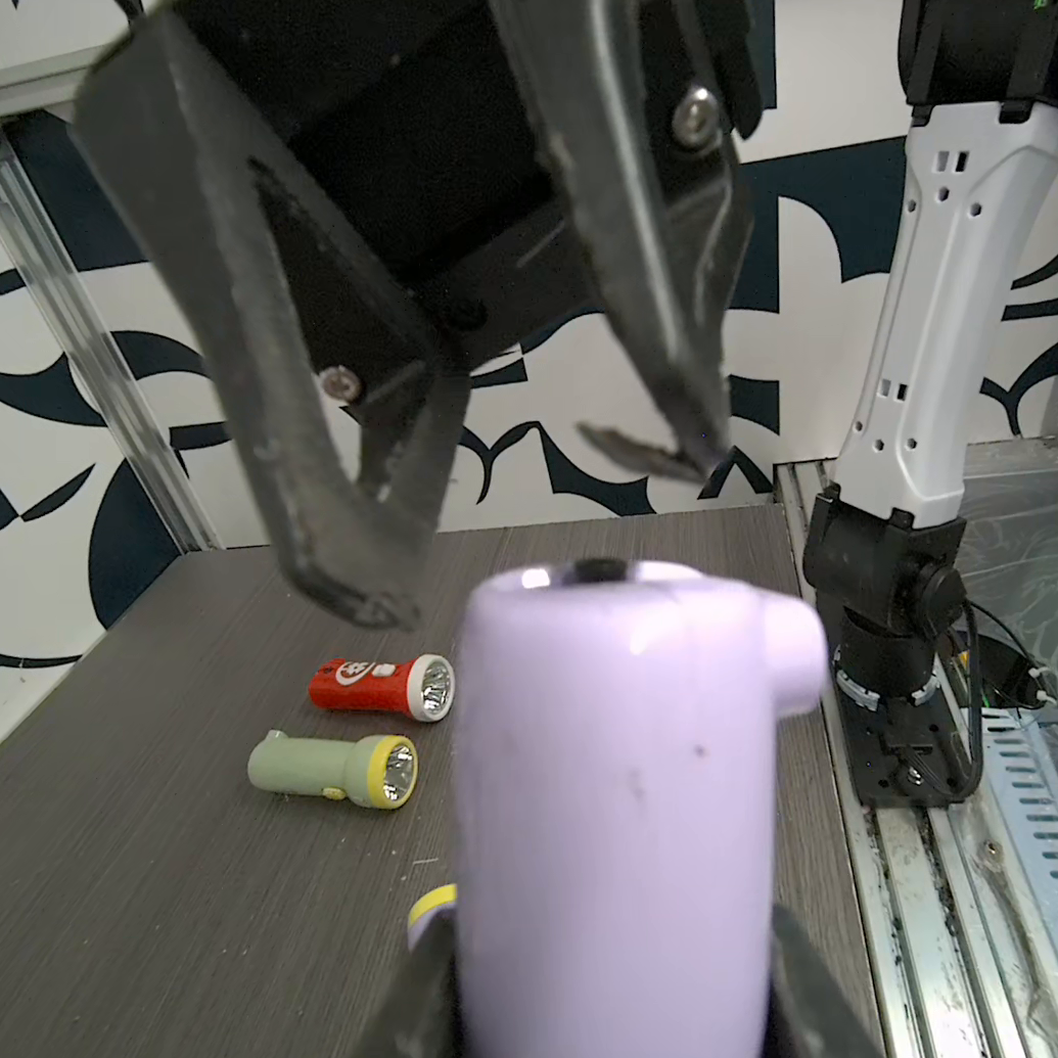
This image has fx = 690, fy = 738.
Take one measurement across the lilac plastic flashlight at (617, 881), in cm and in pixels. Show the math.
True size ≈ 3.2 cm
Edge pixels: (458, 875), (772, 888)
Size in the image = √((772 - 458)² + (888 - 875)²) = 314 px
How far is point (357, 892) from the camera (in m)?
0.443
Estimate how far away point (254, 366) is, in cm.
8.0
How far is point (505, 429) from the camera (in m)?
0.792
